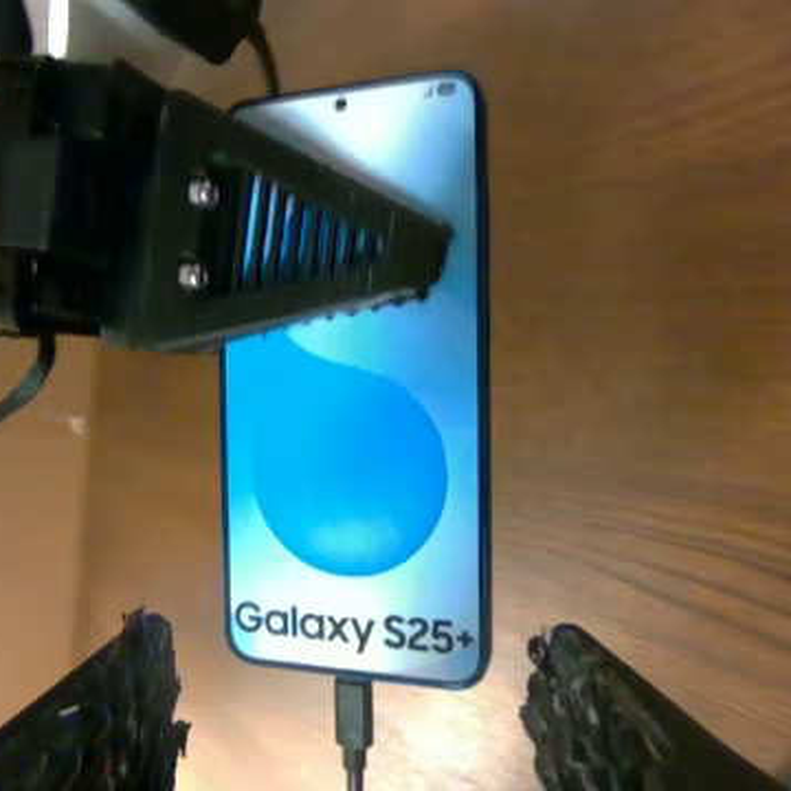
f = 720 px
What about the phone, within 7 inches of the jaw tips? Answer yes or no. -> yes
